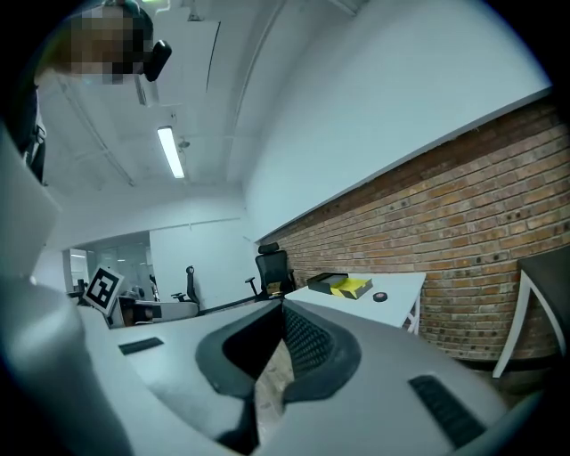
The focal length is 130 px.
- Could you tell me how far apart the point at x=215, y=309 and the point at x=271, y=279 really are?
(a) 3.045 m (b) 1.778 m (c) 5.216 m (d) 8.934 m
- b
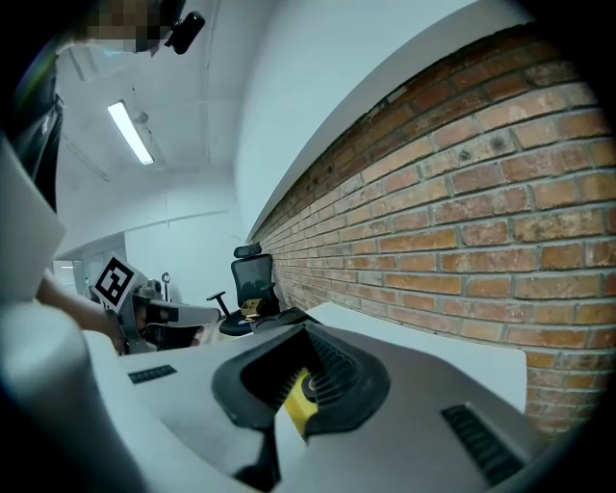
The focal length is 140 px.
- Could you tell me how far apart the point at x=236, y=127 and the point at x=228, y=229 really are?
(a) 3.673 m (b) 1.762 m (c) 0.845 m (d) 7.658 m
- b
